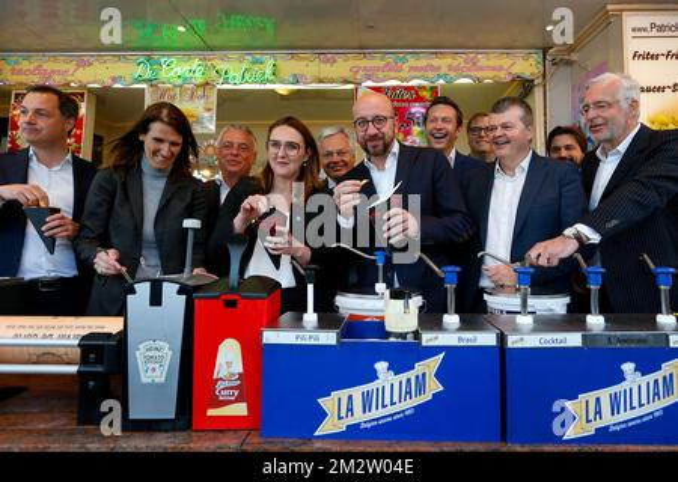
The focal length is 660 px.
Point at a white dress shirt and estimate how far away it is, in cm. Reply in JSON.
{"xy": [503, 214], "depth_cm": 230.2}
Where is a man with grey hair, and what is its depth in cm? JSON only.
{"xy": [229, 179], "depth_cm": 312.2}
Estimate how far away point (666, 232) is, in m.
2.18
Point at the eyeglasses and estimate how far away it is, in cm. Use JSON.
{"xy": [372, 121], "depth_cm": 221.6}
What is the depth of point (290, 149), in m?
2.31
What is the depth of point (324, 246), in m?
2.19
